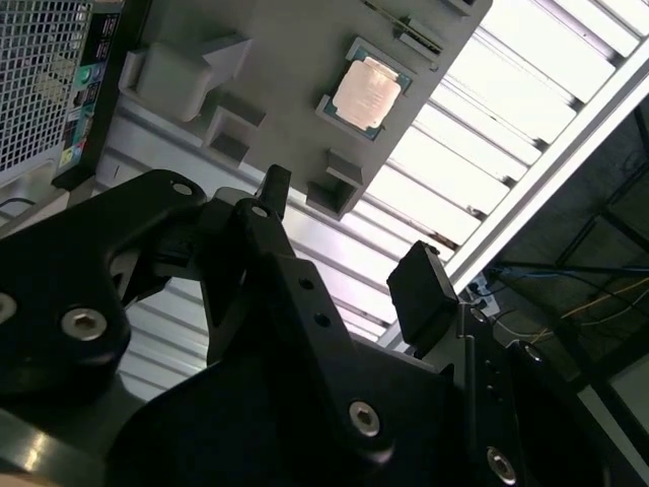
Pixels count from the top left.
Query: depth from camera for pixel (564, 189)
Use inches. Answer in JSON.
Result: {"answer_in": 47.9}
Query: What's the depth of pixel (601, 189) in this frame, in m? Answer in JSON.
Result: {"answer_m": 1.216}
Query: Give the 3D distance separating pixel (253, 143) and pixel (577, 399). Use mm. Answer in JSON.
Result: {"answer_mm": 302}
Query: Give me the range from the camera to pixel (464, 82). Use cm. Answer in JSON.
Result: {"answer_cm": 32.2}
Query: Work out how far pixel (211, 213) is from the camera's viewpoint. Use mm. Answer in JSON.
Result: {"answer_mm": 109}
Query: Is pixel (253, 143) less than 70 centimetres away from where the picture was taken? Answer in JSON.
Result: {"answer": true}
